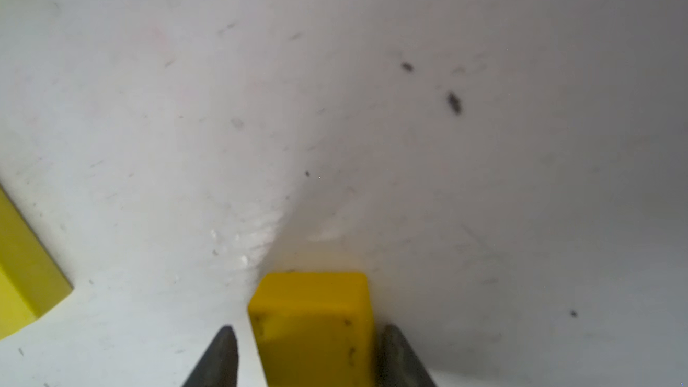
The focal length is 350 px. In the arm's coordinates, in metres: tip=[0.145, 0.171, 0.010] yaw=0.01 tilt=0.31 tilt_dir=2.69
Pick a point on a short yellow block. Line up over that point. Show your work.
Short yellow block: at (313, 323)
Going straight down, the gripper lands at: (302, 346)
Error right in the image ≈ 0.005 m
Error up in the image ≈ 0.017 m
Image right, in the arm's axes = (cos(yaw), sin(yaw)) = (cos(0.01), sin(0.01)) = (1.000, 0.010)
Image up, in the arm's axes = (-sin(yaw), cos(yaw)) = (-0.010, 1.000)
Move = error right × image right + error up × image up = 0.005 × (1.000, 0.010) + 0.017 × (-0.010, 1.000) = (0.005, 0.017) m
Target = tip + move = (0.145, 0.171) + (0.005, 0.017) = (0.150, 0.188) m
Length of the move = √(0.005² + 0.017²) = 0.018 m
Lined up before moving (within 0.02 m)? 0.018 < 0.02, so yes
